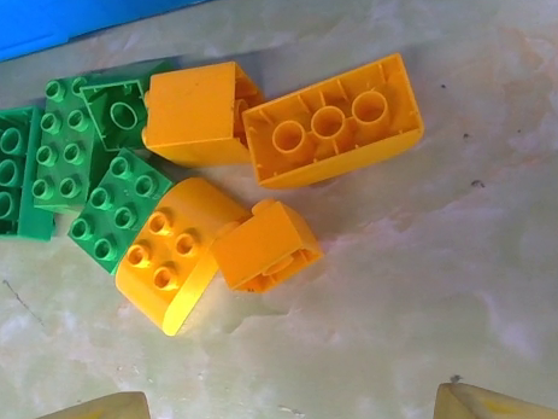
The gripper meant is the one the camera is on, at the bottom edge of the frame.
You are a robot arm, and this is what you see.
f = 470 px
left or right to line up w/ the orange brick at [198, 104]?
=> left
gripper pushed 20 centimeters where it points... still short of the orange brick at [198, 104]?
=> No
